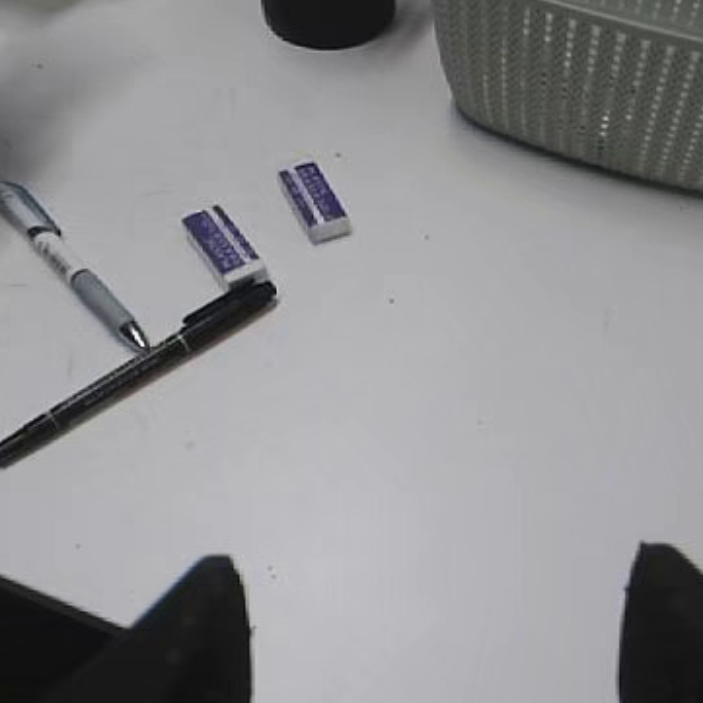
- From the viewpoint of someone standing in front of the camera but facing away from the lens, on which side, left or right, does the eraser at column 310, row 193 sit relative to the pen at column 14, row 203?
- right
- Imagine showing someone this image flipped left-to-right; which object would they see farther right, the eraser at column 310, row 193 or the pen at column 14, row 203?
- the pen
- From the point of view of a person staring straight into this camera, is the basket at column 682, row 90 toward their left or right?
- left
